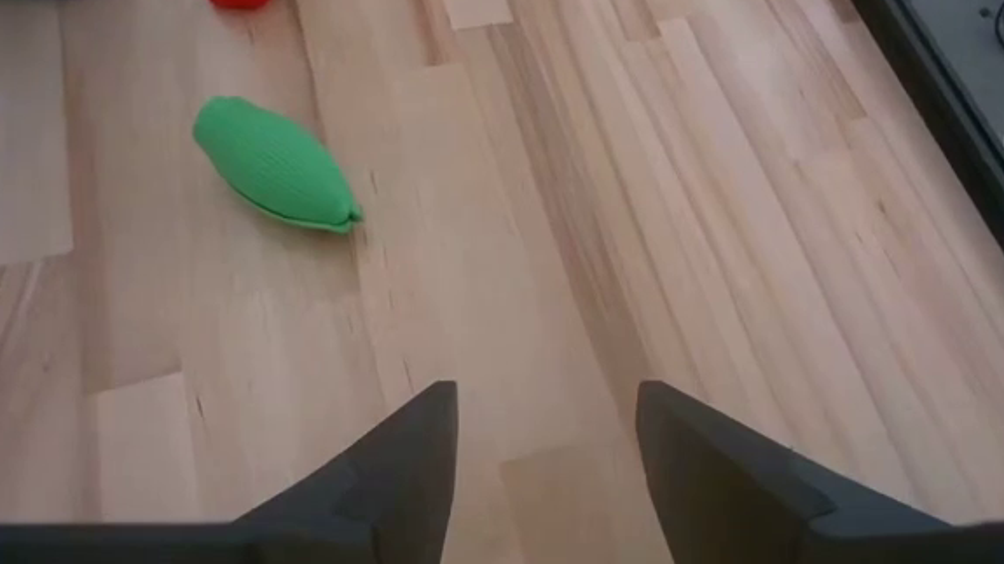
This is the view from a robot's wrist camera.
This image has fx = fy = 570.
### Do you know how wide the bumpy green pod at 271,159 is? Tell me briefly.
Around 4.6 cm across.

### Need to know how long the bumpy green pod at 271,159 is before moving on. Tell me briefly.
I'd say 9.3 cm.

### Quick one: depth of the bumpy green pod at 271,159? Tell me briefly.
Its depth is about 27.9 cm.

